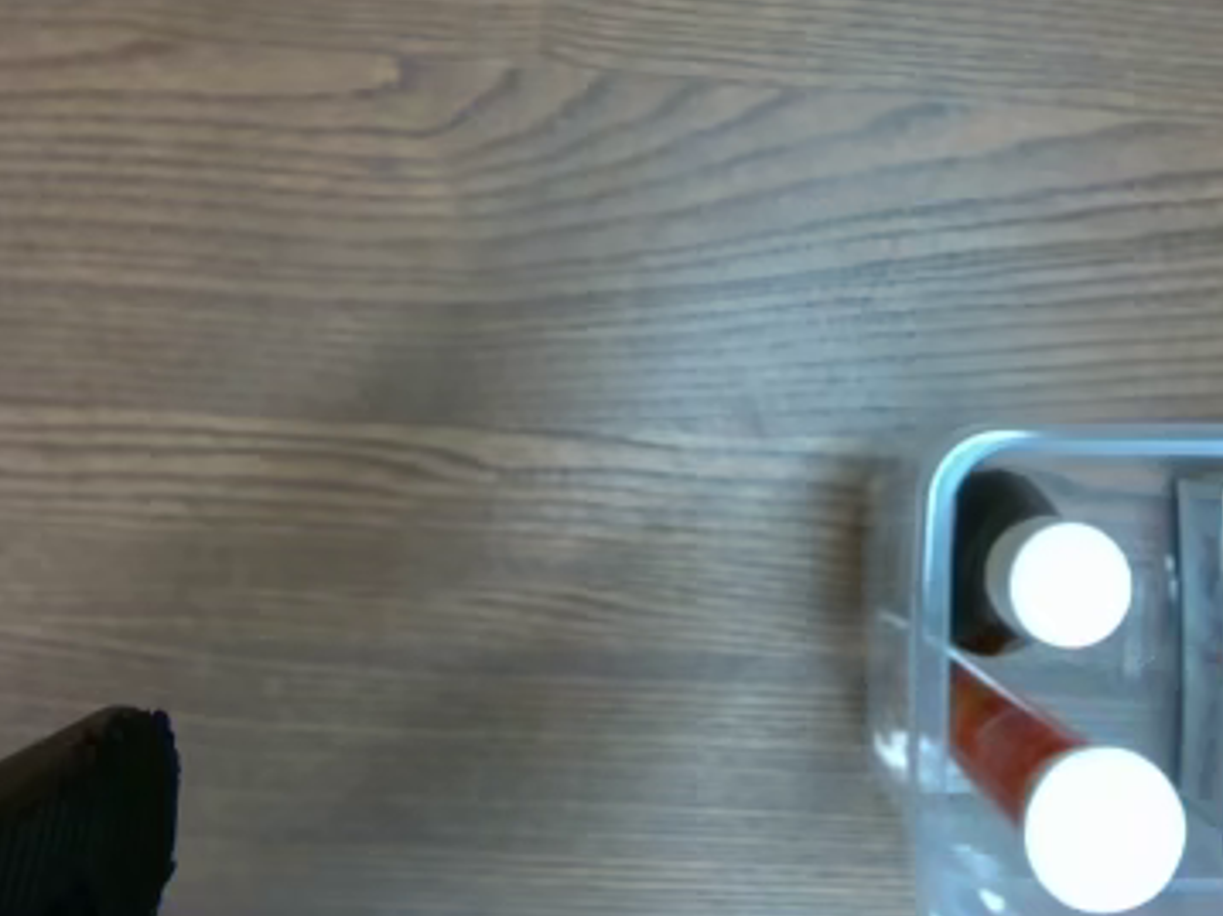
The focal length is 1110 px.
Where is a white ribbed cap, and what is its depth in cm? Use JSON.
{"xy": [1101, 815], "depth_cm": 23.3}
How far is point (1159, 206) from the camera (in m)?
0.390
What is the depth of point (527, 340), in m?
0.366
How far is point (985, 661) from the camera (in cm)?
37.1
